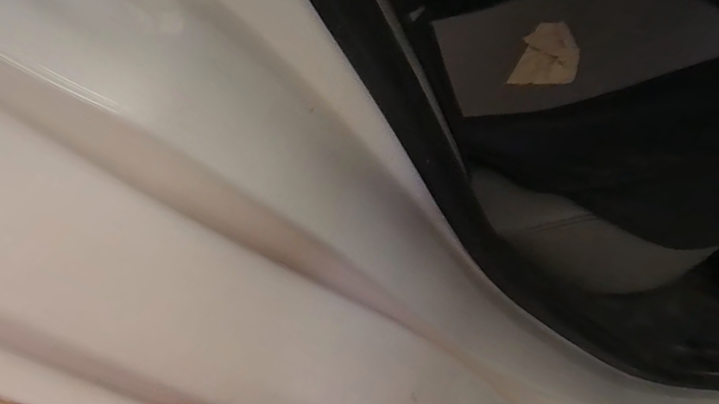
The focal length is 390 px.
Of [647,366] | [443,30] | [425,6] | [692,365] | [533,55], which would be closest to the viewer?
[647,366]

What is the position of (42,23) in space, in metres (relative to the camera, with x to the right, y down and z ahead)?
(-0.109, -0.061, 0.135)

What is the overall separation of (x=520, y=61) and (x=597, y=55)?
0.095m

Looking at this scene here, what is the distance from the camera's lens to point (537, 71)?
539 millimetres

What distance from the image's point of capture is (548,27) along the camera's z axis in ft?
1.921

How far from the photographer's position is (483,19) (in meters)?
0.646

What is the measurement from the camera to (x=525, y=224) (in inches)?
15.14

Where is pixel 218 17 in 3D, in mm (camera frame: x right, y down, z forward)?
(-65, -85, 180)

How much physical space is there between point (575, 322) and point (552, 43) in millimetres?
388

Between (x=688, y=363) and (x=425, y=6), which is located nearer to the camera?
(x=688, y=363)

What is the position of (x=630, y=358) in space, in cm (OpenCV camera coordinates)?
(28.0, 16.1, 40.5)

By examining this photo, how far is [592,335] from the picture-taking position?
404 mm

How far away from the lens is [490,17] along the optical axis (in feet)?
2.120

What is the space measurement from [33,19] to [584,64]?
0.571m

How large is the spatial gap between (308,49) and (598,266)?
39.9 centimetres

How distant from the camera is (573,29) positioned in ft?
1.866

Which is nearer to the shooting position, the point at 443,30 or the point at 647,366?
the point at 647,366

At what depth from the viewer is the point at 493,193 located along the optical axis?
16.30 inches

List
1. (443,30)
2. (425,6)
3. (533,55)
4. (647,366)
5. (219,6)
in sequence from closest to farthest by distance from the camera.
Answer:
(219,6) < (647,366) < (533,55) < (443,30) < (425,6)

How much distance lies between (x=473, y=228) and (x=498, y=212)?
12.7 centimetres

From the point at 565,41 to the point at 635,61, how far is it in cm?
10.2

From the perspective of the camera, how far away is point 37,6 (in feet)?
0.441

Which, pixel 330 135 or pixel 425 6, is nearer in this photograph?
pixel 330 135
